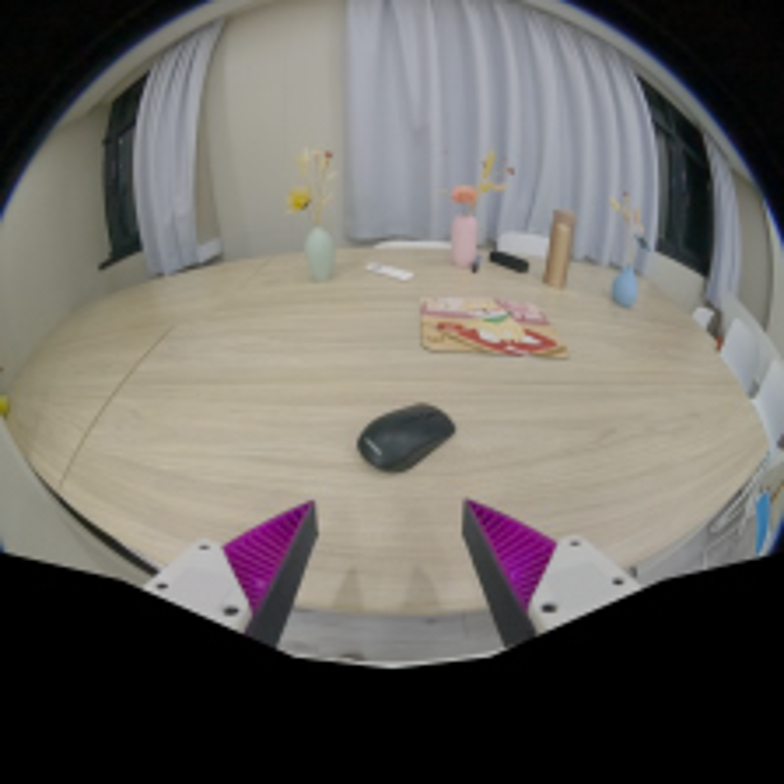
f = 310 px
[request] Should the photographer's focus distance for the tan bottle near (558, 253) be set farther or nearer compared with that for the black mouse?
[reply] farther
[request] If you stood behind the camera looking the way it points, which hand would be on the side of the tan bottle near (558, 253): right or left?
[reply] right
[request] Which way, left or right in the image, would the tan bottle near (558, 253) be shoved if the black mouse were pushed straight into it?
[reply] right
